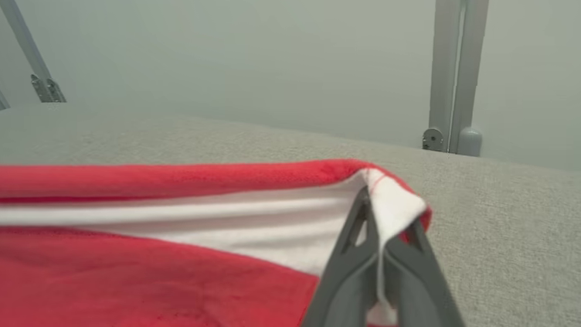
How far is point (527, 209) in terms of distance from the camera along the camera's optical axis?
0.832ft

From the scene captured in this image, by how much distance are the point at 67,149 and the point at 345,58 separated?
0.389 m

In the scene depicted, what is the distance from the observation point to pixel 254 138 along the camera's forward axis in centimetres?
40.1

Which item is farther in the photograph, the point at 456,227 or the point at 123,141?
the point at 123,141

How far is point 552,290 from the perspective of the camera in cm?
19.5

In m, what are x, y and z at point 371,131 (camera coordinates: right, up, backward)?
(0.142, 0.057, -0.664)

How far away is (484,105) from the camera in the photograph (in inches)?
21.45

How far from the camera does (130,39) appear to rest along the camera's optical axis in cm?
80.1

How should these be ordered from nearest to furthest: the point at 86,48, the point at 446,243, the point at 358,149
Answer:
the point at 446,243
the point at 358,149
the point at 86,48

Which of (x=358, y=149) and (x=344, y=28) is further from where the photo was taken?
(x=344, y=28)

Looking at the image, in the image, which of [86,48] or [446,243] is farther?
[86,48]

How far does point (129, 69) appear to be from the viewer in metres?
0.854

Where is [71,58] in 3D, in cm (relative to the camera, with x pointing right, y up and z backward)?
(-46.8, 22.8, -92.0)

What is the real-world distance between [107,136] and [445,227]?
360 millimetres

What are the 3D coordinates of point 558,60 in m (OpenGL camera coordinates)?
(0.356, 0.139, -0.451)

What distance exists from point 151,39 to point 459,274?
730 mm

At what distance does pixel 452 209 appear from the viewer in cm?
26.4

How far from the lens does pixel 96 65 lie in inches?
35.29

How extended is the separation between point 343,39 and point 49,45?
69.7 centimetres

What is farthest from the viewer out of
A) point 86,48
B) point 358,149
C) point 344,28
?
point 86,48

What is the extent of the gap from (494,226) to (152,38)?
717mm

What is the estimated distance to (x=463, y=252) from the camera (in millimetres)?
230

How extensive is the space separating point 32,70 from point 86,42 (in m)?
0.226
